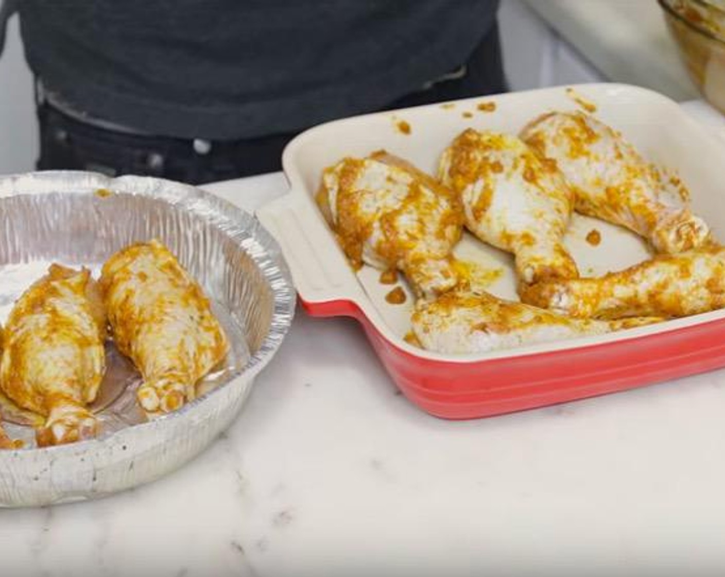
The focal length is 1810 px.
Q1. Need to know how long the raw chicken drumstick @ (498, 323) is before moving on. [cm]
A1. Along its longest axis, the raw chicken drumstick @ (498, 323) measures 13.0 centimetres.

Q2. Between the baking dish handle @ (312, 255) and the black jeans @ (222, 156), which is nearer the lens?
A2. Checking the black jeans @ (222, 156) against the baking dish handle @ (312, 255), the one with less depth is the baking dish handle.

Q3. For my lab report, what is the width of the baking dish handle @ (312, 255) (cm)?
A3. Measured across, the baking dish handle @ (312, 255) comes to 2.9 centimetres.

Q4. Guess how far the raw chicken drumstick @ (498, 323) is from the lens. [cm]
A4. In this image, the depth of the raw chicken drumstick @ (498, 323) is roughly 95.6 centimetres.

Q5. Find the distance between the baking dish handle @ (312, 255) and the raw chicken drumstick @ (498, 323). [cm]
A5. The 3D distance between the baking dish handle @ (312, 255) and the raw chicken drumstick @ (498, 323) comes to 11.6 centimetres.

